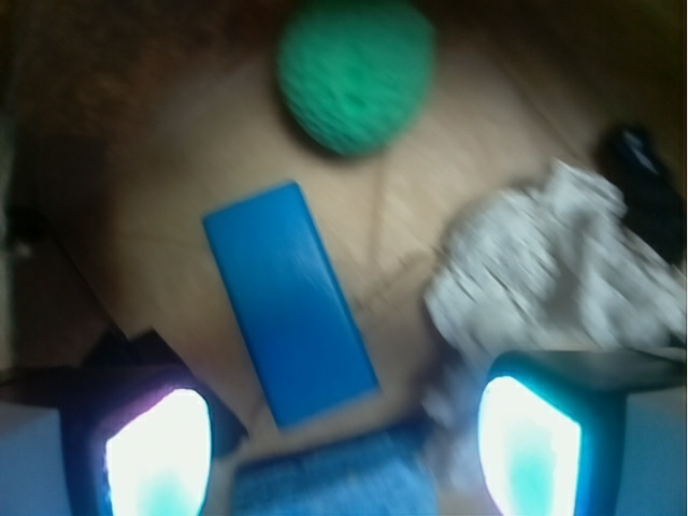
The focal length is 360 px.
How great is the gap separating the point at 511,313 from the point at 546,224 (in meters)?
0.03

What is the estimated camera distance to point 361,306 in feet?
0.35

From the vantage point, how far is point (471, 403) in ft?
0.31

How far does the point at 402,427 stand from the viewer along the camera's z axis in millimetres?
109

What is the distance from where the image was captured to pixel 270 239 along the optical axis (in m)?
0.09

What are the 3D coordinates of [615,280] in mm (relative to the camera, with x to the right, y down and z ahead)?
(71, 4, 83)

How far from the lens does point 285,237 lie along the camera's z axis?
0.09m

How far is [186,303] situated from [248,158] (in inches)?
1.89

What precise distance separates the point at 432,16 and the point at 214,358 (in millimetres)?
124

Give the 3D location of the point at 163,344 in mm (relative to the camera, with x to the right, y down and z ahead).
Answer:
(-51, 25, 109)

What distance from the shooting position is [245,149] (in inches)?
4.17

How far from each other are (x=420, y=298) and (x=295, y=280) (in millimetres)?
40

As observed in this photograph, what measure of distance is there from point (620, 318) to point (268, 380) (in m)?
0.09

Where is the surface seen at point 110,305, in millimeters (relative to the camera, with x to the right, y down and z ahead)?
(-68, 13, 108)

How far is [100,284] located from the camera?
0.11 meters

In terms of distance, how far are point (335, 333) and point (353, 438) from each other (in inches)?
1.62

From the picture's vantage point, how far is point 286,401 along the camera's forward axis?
3.60 inches

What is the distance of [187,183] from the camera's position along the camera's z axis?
106 mm
